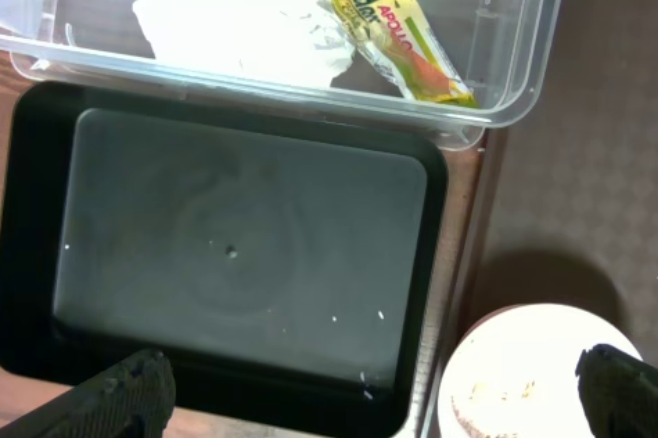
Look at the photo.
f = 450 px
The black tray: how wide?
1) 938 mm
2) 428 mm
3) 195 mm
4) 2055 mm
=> 3
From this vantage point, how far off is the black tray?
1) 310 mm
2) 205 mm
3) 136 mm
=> 1
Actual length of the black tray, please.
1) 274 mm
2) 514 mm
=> 1
